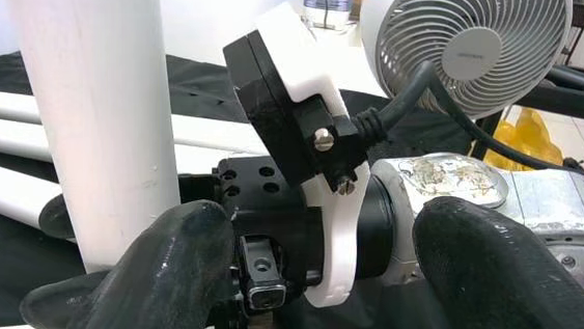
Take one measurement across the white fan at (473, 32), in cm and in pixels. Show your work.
Actual size ≈ 24.9 cm
Opposite edges: (362, 32), (567, 32)
Size in pixels = 567 − 362 = 205 px
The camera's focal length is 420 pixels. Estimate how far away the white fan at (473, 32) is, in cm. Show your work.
Depth = focal length × actual size / size in pixels = 420 × 24.9 / 205 = 51.0 cm
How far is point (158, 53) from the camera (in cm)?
13.0
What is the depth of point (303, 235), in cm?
15.7
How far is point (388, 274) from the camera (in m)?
0.183
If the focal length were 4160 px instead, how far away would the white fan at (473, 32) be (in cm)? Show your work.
Depth = focal length × actual size / size in pixels = 4160 × 24.9 / 205 = 505.3 cm
